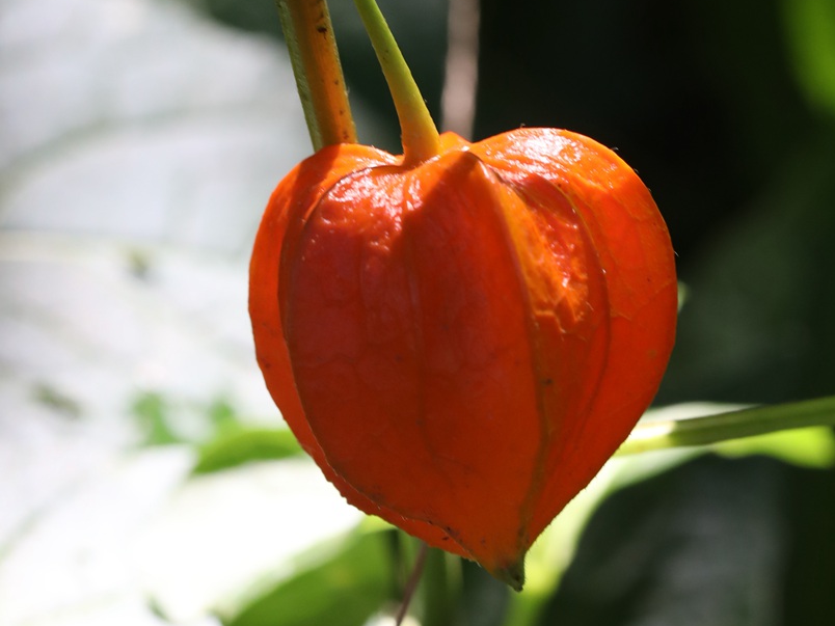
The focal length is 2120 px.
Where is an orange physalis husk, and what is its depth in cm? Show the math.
Position in the image: (464, 328)
Endpoints: (318, 462), (633, 172)
Span in pixels = √((633 - 318)² + (462 - 172)²) = 428 px
True span ≈ 4.3 cm
Depth = focal length × true span / span in pixels = 2120 × 4.3 / 428 = 21.3 cm
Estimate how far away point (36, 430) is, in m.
0.338
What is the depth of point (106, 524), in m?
0.299
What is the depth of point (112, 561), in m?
0.291
